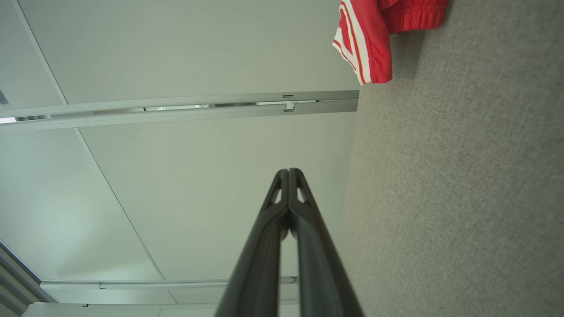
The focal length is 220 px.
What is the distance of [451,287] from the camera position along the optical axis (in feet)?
0.55

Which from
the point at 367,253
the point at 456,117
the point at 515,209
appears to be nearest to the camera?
the point at 515,209

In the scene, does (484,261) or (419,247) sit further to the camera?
(419,247)

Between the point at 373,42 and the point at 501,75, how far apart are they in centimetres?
9.5

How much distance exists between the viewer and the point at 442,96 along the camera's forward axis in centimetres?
16.3

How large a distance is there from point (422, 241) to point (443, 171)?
0.237ft

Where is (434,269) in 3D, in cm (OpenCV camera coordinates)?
(13.2, 9.8, 18.6)

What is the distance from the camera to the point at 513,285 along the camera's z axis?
0.12m

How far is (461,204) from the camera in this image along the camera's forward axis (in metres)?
0.15

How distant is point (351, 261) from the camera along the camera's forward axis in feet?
1.37

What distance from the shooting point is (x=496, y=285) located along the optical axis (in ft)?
0.43

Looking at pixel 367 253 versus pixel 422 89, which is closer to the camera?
pixel 422 89

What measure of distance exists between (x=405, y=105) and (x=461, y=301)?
0.17 m

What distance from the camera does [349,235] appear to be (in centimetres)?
42.3

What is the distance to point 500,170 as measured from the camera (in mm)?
125

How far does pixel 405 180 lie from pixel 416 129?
53mm

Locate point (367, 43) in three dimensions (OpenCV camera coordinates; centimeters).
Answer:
(7.4, -9.9, 18.9)

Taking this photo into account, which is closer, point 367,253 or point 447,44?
point 447,44

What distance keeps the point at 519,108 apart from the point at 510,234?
0.238ft

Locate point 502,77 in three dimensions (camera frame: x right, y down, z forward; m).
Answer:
(0.125, -0.045, 0.119)

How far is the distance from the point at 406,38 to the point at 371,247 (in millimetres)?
268

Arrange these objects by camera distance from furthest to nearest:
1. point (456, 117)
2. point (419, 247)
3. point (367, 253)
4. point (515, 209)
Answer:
point (367, 253)
point (419, 247)
point (456, 117)
point (515, 209)

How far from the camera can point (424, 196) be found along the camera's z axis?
0.19m
